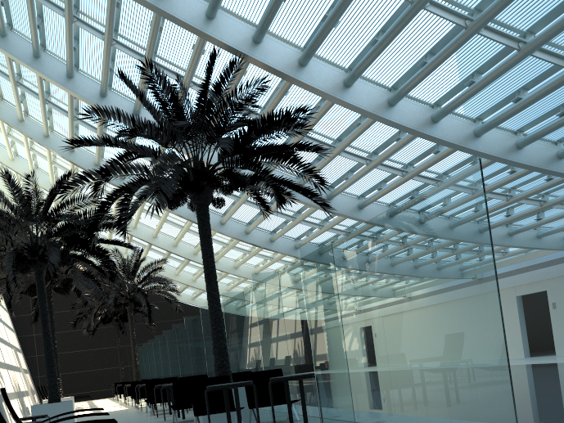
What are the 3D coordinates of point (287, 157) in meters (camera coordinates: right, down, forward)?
(0.10, -1.00, 13.98)

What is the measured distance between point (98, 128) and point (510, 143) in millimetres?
12006

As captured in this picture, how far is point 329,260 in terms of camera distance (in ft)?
34.2

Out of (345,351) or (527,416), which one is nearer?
(527,416)

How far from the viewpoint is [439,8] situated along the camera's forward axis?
11779 mm

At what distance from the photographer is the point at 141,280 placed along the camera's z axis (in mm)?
32893

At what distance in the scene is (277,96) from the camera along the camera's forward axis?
51.4 ft

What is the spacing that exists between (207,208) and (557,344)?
50.9ft

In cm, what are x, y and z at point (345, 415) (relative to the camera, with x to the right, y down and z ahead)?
(92, 290, 994)

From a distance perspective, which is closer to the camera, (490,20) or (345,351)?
(345,351)

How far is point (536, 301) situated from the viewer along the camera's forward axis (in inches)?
1256

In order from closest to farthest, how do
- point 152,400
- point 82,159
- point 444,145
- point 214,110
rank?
point 214,110 < point 444,145 < point 152,400 < point 82,159

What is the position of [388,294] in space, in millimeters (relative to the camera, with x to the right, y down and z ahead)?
(1302, 1012, 8760)

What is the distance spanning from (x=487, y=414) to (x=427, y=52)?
8.08 meters

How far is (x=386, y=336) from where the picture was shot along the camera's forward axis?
29.1 feet

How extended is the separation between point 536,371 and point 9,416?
15661mm

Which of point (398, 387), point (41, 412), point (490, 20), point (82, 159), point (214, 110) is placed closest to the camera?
point (398, 387)

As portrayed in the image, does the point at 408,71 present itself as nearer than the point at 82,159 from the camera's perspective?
Yes

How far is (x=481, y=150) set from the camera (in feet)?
48.9

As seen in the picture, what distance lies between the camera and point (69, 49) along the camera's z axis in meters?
17.6

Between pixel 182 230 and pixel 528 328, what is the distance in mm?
16263

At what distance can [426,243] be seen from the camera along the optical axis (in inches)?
308

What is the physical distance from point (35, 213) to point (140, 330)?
84.1ft
